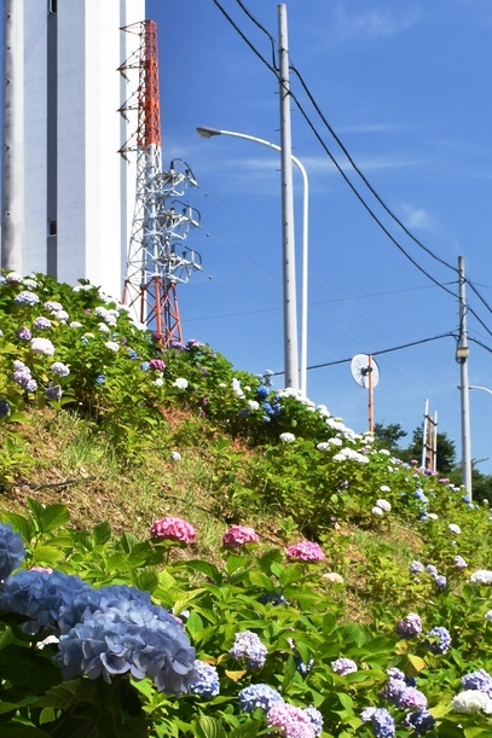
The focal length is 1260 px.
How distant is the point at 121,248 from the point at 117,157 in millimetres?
3582

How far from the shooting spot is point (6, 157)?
34.2 ft

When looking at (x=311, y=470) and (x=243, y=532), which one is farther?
(x=311, y=470)

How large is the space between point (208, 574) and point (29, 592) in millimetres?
2784

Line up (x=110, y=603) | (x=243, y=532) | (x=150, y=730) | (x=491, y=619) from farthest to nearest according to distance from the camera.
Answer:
(x=491, y=619) → (x=243, y=532) → (x=150, y=730) → (x=110, y=603)

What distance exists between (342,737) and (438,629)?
1846 mm

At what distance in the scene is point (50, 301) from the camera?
901cm

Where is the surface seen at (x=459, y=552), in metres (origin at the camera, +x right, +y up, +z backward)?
(1.88, -1.62, -11.03)

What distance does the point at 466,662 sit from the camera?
5.92 meters

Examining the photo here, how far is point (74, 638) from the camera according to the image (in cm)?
151

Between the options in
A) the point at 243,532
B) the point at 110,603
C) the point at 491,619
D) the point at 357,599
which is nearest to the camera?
the point at 110,603

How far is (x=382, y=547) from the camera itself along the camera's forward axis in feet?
30.3

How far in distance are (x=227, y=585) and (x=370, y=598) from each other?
3.78 metres

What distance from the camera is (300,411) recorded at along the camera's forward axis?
10994mm

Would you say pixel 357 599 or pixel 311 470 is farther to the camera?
pixel 311 470

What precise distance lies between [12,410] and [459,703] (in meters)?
2.91

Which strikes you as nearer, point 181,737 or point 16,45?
point 181,737

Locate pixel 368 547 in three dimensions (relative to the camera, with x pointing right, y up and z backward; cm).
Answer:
(88, -129, -903)

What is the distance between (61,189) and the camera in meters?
50.9

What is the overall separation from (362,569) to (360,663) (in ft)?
13.6

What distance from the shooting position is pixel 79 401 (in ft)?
26.4

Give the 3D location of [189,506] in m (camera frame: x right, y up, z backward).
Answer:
(-0.35, -0.85, -7.68)

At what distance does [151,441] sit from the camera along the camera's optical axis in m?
8.37
